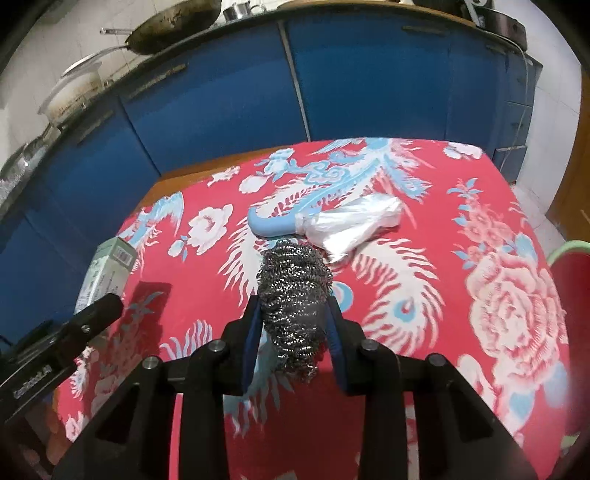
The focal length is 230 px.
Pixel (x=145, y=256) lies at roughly 237 mm from the camera.
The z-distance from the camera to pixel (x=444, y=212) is 171 mm.
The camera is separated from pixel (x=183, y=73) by 323 mm.
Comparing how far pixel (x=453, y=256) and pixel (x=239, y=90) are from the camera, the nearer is pixel (x=453, y=256).
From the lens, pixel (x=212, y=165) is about 345 mm away.
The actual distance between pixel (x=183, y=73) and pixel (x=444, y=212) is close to 508 mm.
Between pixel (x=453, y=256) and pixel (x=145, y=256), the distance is 319 mm.
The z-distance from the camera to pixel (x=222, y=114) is 418 mm.
